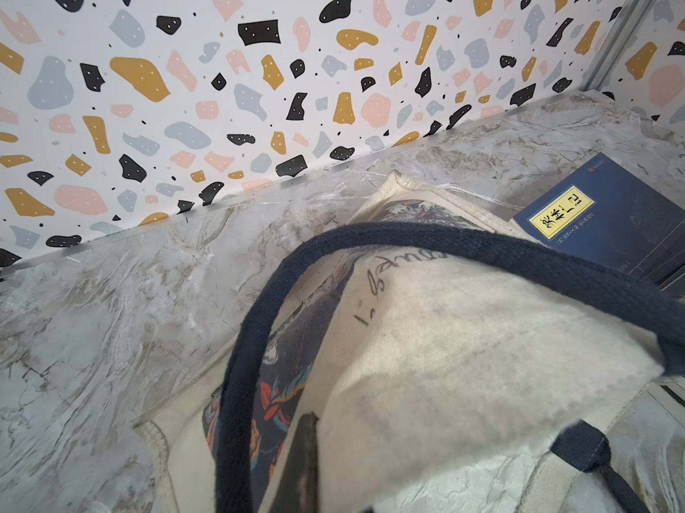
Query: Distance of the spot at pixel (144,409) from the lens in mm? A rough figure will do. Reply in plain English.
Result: It's roughly 299 millimeters from the lens.
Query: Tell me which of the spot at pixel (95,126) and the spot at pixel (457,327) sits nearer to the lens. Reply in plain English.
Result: The spot at pixel (457,327) is the nearer one.
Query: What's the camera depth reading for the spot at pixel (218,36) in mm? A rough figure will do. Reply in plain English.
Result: About 357 millimeters from the camera.
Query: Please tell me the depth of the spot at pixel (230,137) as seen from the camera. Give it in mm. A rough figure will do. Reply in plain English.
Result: Roughly 444 millimeters.
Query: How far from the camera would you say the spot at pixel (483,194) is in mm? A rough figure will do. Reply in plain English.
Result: The depth is 480 millimeters.
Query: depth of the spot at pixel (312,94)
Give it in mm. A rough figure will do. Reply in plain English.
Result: 452 millimeters or so.
